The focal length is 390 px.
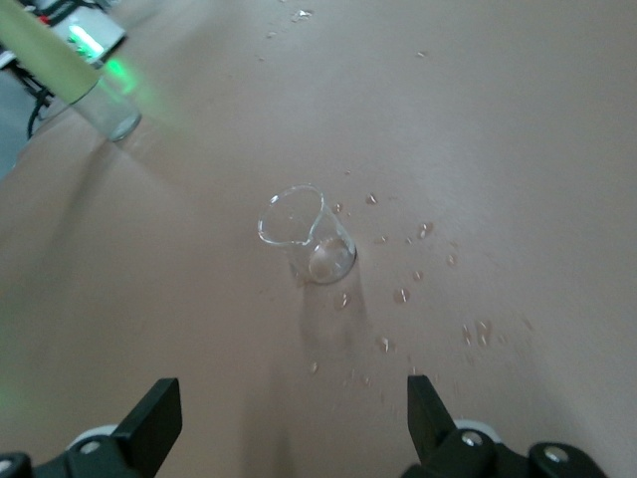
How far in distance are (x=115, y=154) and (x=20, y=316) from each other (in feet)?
0.92

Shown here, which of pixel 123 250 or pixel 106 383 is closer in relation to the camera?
pixel 106 383

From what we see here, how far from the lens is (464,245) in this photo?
0.819 feet

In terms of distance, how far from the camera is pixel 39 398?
0.37 meters

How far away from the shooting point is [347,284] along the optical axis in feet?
0.91

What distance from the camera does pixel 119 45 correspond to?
1085 mm

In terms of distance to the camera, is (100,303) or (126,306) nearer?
(126,306)

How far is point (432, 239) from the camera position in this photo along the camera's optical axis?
264mm

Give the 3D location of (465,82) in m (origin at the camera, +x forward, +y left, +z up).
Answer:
(0.332, -0.125, 0.137)

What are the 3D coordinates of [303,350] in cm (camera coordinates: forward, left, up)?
(26.4, 1.2, -7.5)

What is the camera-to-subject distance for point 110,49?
1039mm

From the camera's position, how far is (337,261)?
0.29 metres

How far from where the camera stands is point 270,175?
392 millimetres

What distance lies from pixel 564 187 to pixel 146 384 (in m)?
0.34

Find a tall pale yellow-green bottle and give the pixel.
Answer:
(45, 50)

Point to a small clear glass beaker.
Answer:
(307, 238)

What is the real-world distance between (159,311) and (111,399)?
0.08 m

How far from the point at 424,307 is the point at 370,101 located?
0.23 meters

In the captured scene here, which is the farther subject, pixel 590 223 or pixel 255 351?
pixel 255 351
